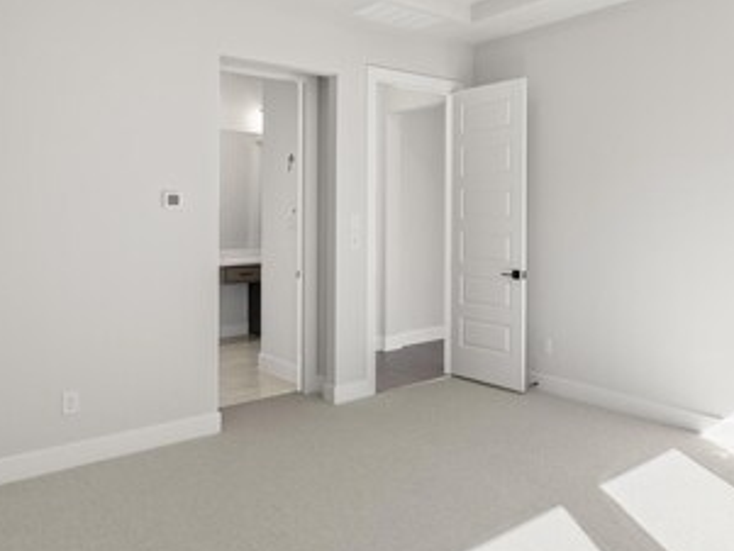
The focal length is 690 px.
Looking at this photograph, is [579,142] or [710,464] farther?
[579,142]

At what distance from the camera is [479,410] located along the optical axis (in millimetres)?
4758

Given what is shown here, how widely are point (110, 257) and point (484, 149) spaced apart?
2.77 meters

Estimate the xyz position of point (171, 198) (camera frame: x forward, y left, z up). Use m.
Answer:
(4.27, 1.11, 0.46)

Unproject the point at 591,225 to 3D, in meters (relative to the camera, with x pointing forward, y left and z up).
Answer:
(4.75, -1.62, 0.36)

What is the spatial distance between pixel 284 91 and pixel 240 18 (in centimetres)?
113

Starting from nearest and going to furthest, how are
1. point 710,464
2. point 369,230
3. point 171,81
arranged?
point 710,464 → point 171,81 → point 369,230

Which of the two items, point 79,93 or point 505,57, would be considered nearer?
point 79,93

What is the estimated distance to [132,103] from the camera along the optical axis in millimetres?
4097

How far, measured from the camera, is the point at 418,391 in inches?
209

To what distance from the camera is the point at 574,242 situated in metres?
4.89

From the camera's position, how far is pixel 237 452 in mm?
4151

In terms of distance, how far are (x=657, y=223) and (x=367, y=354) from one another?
7.57ft

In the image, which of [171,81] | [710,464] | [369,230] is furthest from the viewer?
[369,230]

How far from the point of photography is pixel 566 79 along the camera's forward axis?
4.85m

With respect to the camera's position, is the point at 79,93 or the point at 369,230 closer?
the point at 79,93

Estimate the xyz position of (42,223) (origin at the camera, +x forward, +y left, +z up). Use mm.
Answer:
(3890, 1646, 285)

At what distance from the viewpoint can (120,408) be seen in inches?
165

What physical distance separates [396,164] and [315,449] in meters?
3.81

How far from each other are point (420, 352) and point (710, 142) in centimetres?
371

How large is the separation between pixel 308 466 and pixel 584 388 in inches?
84.3

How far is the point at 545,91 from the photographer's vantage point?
5.04 metres

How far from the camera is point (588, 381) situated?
4848 millimetres
